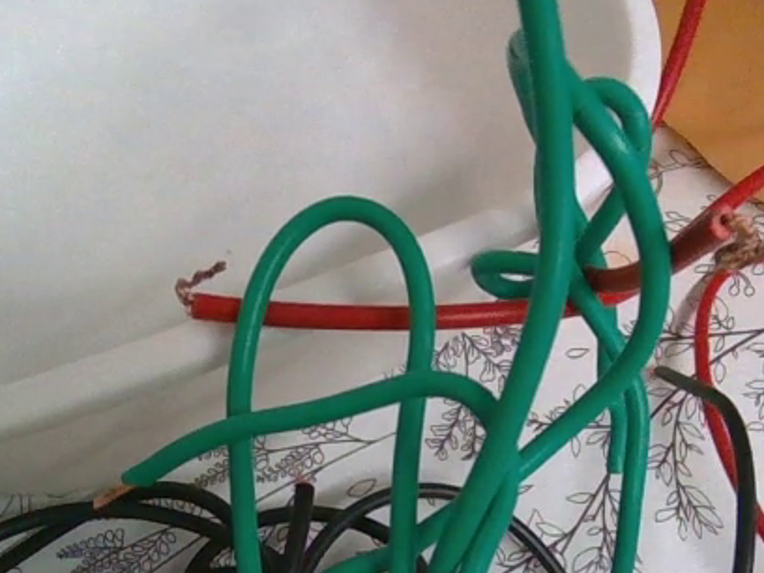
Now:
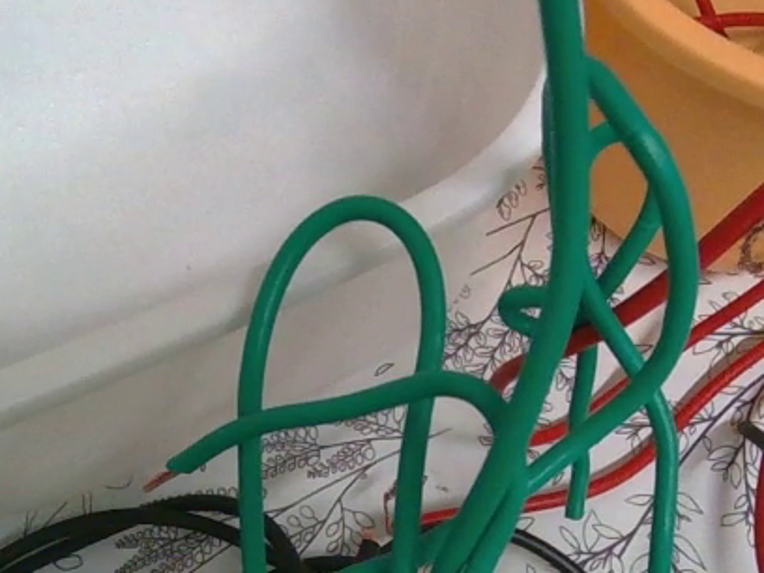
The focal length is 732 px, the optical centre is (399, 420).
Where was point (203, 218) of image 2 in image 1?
[142, 218]
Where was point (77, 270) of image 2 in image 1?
[9, 270]
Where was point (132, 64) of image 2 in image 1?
[62, 56]
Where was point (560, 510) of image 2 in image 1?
hidden
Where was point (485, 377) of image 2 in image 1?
hidden
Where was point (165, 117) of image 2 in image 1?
[99, 112]
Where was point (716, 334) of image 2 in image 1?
hidden
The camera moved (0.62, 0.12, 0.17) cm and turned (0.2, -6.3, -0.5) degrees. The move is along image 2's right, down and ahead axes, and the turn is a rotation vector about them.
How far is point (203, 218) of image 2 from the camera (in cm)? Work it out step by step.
In image 1: (142, 218)
Lens distortion: small
Without the rotation = (142, 218) rotated by (-0.2, 6.3, 0.5) degrees = (231, 225)
Parallax in x = 231 - 203 = 28 px
Pixels from centre = 231 - 399 = -168 px
Depth = (focal length · move right - pixels from centre · move ahead) / parallax = (732 · 0.62 - (-168) · 0.17) / 28 = (453.84 - (-28.56)) / 28 = 482.4 / 28 = 17.2 cm
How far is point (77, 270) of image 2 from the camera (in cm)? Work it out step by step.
In image 1: (9, 270)
Lens distortion: small
Without the rotation = (9, 270) rotated by (-0.2, 6.3, 0.5) degrees = (108, 277)
Parallax in x = 108 - 77 = 31 px
Pixels from centre = 108 - 399 = -291 px
Depth = (focal length · move right - pixels from centre · move ahead) / parallax = (732 · 0.62 - (-291) · 0.17) / 31 = (453.84 - (-49.47)) / 31 = 503.31 / 31 = 16.2 cm
